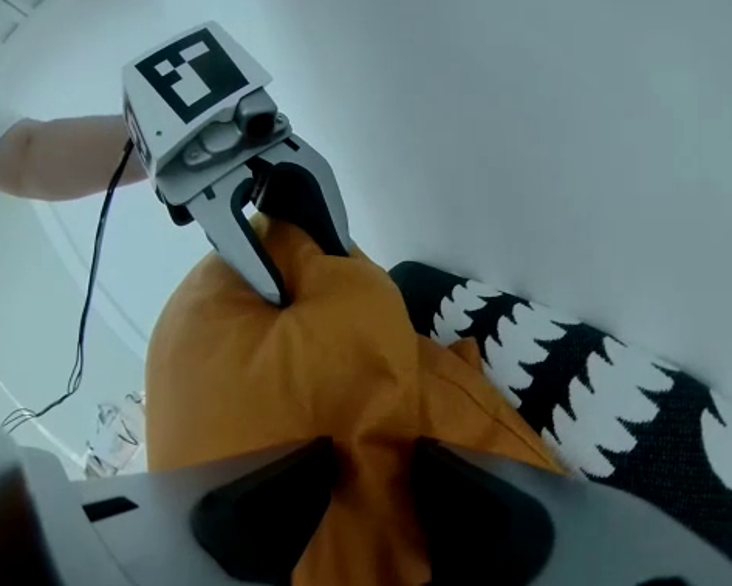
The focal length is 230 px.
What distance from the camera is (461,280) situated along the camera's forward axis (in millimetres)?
231

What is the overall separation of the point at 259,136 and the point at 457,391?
21.5 centimetres

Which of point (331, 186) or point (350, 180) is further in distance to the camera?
point (350, 180)

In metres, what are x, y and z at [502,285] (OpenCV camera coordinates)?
(0.122, -0.009, 0.192)

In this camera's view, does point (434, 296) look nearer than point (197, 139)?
No

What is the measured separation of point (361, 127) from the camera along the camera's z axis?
0.262m

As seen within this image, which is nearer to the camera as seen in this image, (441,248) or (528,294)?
(528,294)

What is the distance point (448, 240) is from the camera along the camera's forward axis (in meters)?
0.242

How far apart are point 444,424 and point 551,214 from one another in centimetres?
13.9

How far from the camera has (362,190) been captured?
0.377 metres

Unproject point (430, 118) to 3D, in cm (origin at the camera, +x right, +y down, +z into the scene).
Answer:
(5.0, -14.2, 16.4)

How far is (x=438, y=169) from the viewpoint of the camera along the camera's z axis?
0.642 feet

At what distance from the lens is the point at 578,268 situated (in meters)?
0.115

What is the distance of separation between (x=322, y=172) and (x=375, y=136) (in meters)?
0.117

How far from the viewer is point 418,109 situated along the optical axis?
0.168m

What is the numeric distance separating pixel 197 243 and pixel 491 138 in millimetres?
969

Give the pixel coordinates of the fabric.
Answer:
(268, 364)

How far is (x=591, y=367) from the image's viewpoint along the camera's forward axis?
97 mm
